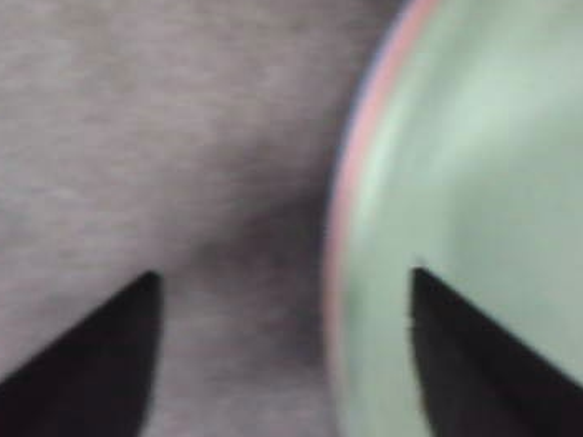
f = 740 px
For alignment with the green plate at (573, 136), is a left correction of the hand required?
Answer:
nope
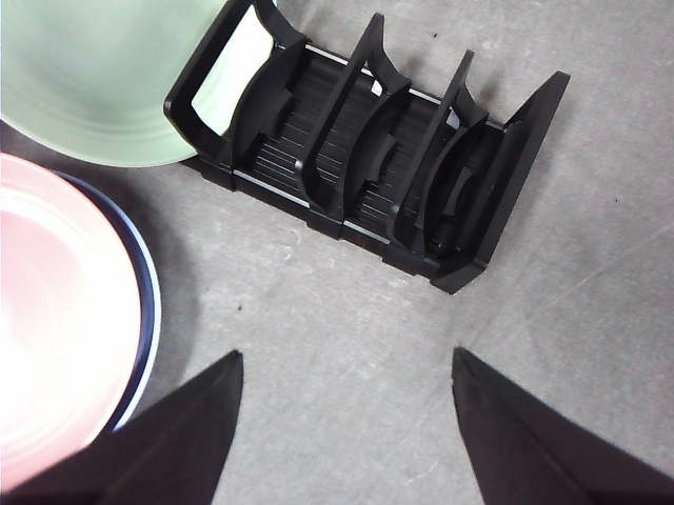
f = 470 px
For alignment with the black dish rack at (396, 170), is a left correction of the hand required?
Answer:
nope
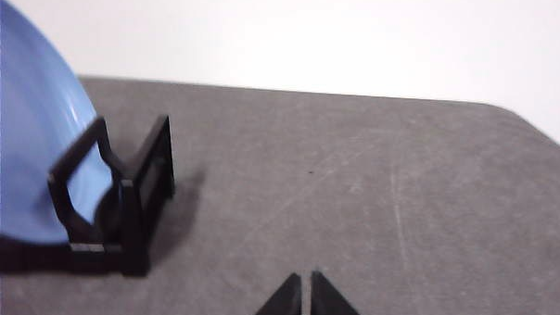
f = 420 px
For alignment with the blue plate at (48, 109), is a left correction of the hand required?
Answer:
yep
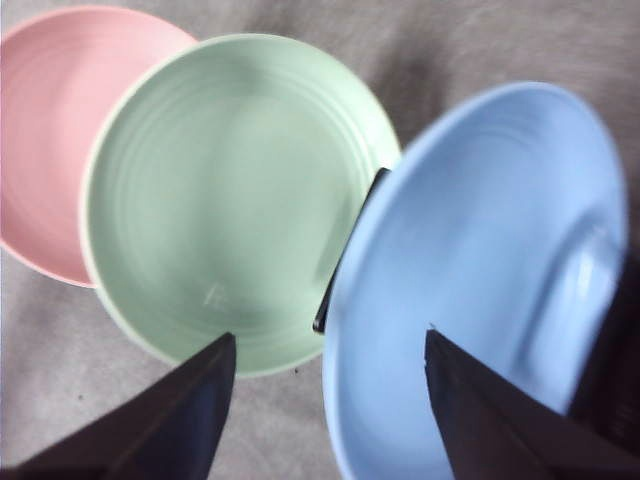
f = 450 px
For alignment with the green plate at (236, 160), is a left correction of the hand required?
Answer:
yep
